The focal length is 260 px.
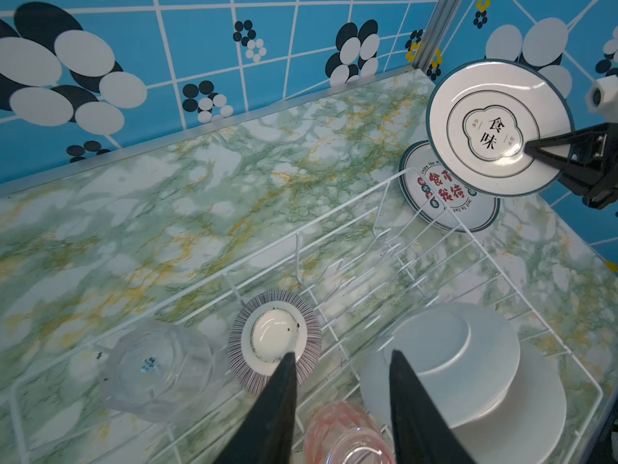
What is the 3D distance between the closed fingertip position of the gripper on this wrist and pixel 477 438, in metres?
0.222

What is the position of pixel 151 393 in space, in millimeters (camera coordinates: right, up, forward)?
(-125, -121, 238)

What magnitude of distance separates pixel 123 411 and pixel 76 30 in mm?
397

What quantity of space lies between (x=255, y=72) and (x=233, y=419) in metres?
0.508

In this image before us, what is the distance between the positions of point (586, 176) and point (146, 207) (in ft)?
1.884

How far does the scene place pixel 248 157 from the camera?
1.557 ft

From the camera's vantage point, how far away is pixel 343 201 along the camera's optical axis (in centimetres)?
45.8

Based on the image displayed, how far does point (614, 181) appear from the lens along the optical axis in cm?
22.9

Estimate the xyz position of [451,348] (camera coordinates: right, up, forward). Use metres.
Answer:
(0.142, -0.107, 0.248)

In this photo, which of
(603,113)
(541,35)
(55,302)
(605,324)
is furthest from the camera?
(541,35)

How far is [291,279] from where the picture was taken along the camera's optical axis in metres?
0.397

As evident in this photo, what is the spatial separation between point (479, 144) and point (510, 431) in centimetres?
28.0

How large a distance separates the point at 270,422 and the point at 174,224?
0.398 metres

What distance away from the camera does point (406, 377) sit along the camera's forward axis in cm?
7.8

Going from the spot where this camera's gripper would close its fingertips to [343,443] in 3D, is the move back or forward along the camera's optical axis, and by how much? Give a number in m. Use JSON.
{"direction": "forward", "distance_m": 0.133}

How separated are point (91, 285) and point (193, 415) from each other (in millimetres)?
201

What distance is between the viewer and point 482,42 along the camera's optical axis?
21.14 inches

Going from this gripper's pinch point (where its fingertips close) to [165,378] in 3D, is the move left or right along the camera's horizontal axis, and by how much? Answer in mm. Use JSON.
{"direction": "left", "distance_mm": 130}

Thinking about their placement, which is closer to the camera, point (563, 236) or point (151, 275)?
point (151, 275)

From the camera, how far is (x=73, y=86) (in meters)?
0.384

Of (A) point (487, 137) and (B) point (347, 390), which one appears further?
(B) point (347, 390)

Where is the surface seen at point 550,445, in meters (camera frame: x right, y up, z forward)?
(0.191, -0.158, 0.192)

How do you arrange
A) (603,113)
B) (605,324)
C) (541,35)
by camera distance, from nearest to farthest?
(603,113), (605,324), (541,35)

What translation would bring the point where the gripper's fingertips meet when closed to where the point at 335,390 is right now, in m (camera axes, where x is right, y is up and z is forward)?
(0.025, -0.145, 0.250)

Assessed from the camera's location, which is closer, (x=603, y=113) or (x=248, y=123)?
(x=603, y=113)

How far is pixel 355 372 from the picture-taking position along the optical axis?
13.96 inches

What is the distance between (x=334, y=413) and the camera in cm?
28.4
